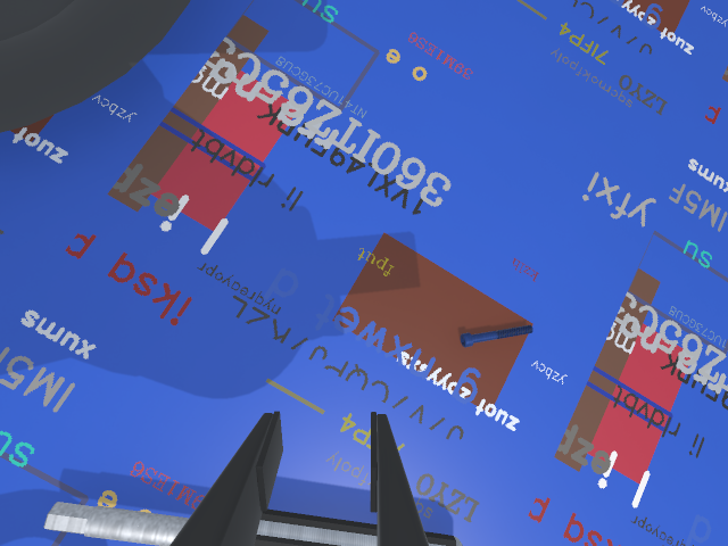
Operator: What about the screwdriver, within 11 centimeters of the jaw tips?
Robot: Yes
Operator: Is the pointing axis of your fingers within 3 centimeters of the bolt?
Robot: No
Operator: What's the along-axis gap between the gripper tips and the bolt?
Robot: 4.8 centimeters
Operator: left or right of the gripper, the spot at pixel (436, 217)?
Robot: Right
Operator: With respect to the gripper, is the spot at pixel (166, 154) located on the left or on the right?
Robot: Left
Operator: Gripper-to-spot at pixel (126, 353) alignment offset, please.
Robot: Left by 6.3 centimeters, up by 0.1 centimeters
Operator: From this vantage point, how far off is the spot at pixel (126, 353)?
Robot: 12.3 centimeters
